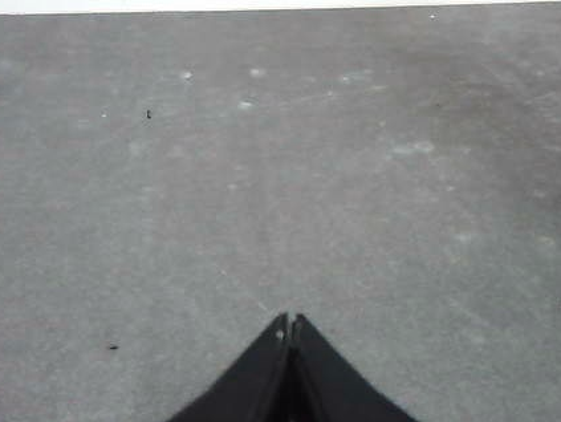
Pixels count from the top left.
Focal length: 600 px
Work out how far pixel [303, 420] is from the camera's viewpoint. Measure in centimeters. ~10.5cm
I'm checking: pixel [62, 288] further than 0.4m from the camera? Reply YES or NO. NO
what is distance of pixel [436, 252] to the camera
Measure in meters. ~0.330m
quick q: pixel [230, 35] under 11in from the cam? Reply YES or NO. NO
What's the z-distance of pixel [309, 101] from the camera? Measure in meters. ~0.493m
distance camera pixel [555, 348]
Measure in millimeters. ~273mm
